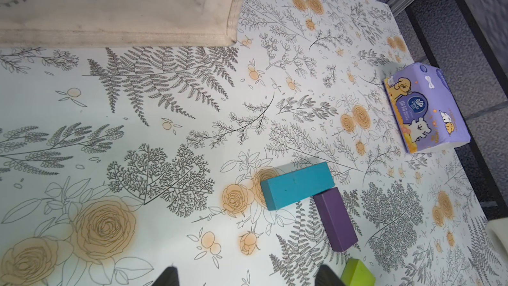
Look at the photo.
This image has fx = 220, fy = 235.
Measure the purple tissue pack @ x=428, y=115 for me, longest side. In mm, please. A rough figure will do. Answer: 137
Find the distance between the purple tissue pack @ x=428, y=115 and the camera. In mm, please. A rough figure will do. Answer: 343
